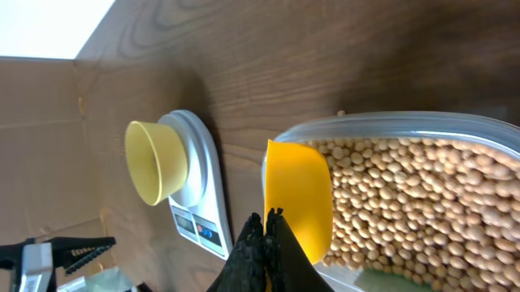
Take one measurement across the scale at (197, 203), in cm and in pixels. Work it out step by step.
True span ≈ 22.1 cm
Edges: (181, 110), (204, 248)
Span in the image = √((204 - 181)² + (248 - 110)²) = 140 px
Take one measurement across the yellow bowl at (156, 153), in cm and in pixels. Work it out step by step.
True span ≈ 10.2 cm
Edges: (144, 122), (168, 195)
Span in the image = √((168 - 144)² + (195 - 122)²) = 77 px
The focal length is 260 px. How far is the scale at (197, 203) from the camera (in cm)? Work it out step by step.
Depth = focal length × true span / span in the image = 260 × 22.1 / 140 = 41.0 cm
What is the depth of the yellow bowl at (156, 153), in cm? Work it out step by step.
Depth = focal length × true span / span in the image = 260 × 10.2 / 77 = 34.4 cm
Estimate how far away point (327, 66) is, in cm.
22.8
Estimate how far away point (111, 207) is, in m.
0.899
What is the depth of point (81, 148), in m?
0.974
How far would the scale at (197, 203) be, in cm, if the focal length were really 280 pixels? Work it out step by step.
Depth = focal length × true span / span in the image = 280 × 22.1 / 140 = 44.2 cm
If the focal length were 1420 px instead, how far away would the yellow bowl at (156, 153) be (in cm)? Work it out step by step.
Depth = focal length × true span / span in the image = 1420 × 10.2 / 77 = 188.1 cm
